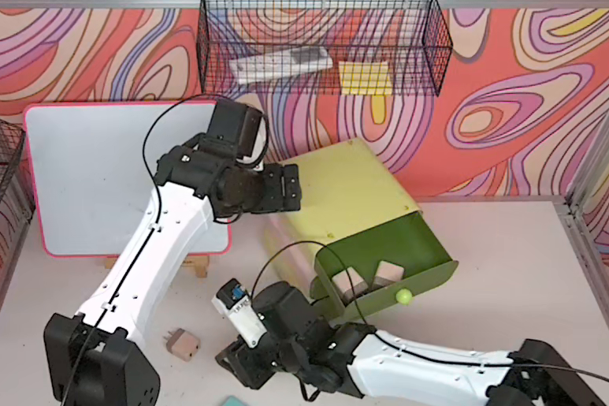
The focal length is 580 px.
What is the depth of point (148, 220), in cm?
60.3
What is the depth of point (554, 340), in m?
1.017
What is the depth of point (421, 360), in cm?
59.0
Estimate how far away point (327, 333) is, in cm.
72.4
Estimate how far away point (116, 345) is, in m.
0.530
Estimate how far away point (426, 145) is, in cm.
115.6
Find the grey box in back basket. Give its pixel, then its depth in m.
(298, 59), 0.901 m
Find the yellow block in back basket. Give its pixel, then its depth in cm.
(357, 74), 92.3 cm
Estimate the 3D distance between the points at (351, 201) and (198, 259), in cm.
31.5
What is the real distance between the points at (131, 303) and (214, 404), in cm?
42.8
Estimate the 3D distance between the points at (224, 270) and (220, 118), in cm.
45.0
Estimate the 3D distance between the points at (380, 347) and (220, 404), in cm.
37.9
